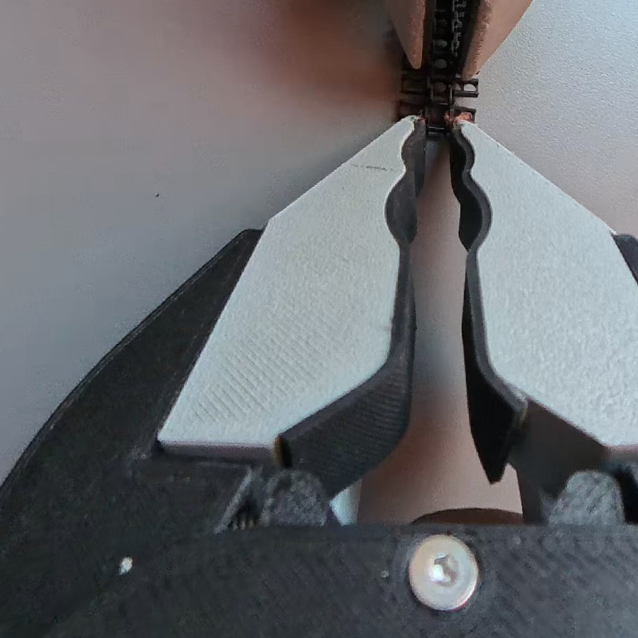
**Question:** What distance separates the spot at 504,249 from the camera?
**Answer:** 8.8 cm.

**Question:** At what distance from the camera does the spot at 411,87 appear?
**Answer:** 14.3 cm.

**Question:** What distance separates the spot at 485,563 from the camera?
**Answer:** 5.5 cm.

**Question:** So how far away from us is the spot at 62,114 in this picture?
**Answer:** 15.0 cm.

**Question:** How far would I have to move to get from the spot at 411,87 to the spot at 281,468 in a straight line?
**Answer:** 10.9 cm.

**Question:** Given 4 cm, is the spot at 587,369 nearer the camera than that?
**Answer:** No.

